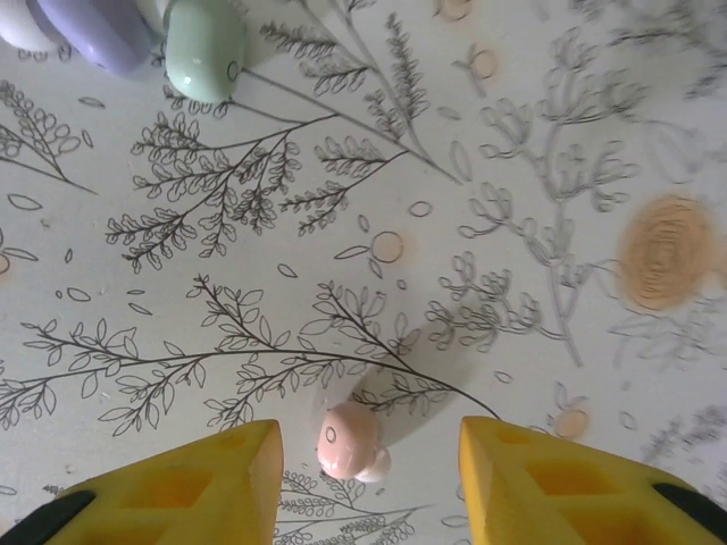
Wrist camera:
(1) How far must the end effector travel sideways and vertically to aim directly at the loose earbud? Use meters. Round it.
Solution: 0.01 metres to the left and 0.02 metres down in the gripper's own frame.
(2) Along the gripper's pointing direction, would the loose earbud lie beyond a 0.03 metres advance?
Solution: No
